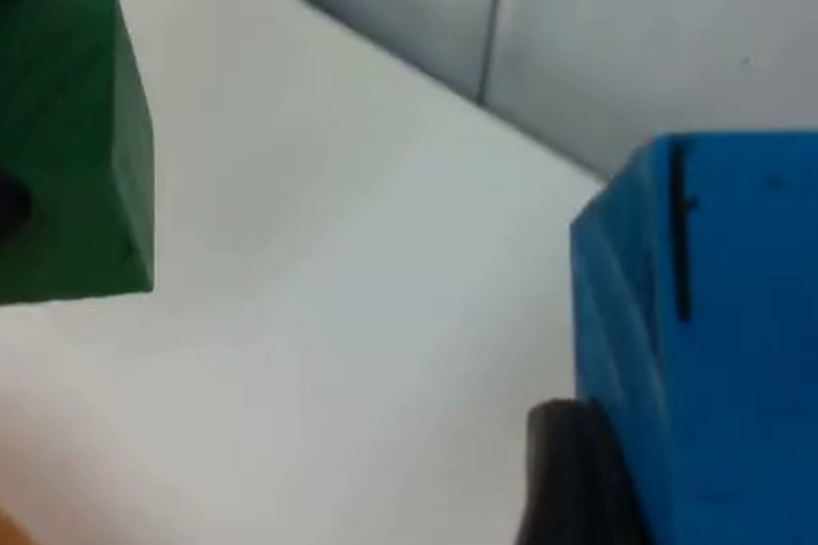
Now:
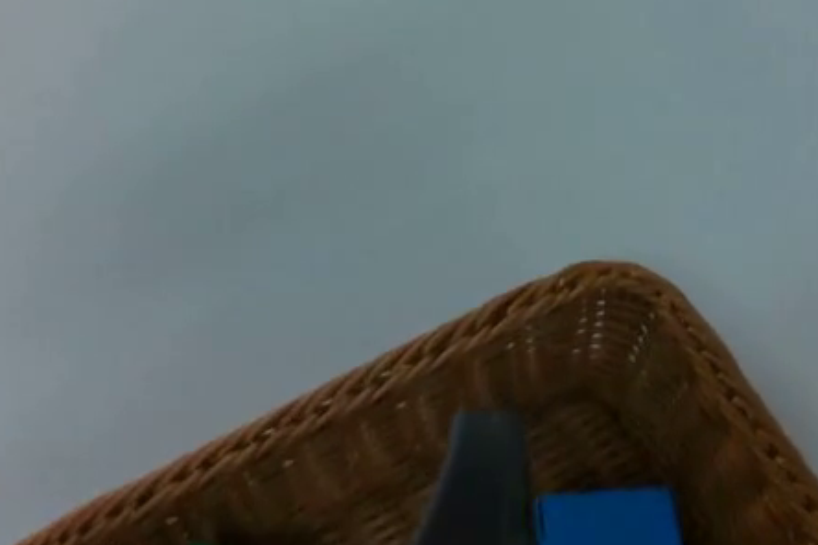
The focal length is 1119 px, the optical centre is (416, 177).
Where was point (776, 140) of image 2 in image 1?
hidden
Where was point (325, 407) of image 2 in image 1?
out of view
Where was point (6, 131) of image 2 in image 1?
out of view
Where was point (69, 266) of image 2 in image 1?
out of view
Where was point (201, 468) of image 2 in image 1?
out of view
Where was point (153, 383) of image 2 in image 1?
out of view
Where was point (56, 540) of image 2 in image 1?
out of view
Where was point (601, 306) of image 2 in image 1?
out of view
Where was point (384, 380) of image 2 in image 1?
out of view
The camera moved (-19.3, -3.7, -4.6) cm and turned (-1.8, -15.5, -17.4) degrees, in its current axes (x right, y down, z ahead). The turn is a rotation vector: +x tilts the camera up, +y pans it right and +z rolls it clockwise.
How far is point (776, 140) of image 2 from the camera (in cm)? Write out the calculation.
Match in image 1: hidden, so can't triangulate
Estimated depth ≈ 55.6 cm
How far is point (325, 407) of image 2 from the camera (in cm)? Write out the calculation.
Match in image 1: out of view, so can't triangulate
Estimated depth ≈ 43.0 cm
